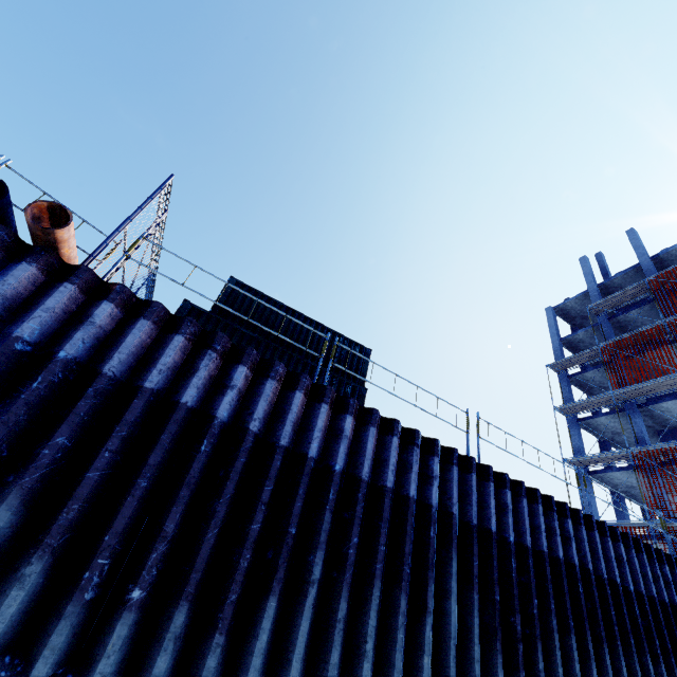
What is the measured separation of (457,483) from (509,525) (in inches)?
56.8

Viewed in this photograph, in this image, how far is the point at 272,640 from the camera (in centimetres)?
405

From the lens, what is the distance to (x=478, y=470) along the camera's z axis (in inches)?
278

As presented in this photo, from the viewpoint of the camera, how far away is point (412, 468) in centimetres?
605

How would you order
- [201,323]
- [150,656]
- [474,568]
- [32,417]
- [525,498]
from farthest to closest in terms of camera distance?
[201,323]
[525,498]
[474,568]
[32,417]
[150,656]

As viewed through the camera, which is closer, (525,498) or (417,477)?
(417,477)

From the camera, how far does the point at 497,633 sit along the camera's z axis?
217 inches

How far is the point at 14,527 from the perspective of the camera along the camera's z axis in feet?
11.1

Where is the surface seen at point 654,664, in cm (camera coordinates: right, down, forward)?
(668, 690, 716)

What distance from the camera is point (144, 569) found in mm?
3662

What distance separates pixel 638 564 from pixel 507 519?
4.92m

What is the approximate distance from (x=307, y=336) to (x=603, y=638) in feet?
34.4

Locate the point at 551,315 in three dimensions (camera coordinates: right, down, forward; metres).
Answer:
(20.54, -2.19, 32.62)

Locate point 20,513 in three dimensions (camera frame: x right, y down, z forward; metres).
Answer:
(-3.21, 1.77, 3.42)

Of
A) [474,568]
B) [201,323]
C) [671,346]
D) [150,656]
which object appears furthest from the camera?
[671,346]

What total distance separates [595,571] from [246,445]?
328 inches

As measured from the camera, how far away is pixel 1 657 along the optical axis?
2.99m

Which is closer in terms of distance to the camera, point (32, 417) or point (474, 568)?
point (32, 417)

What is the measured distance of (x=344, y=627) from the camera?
444 cm

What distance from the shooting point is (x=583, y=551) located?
7.49m

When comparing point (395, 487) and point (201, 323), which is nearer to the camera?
point (395, 487)

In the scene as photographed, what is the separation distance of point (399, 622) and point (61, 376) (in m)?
5.54

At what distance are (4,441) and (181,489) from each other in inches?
73.1
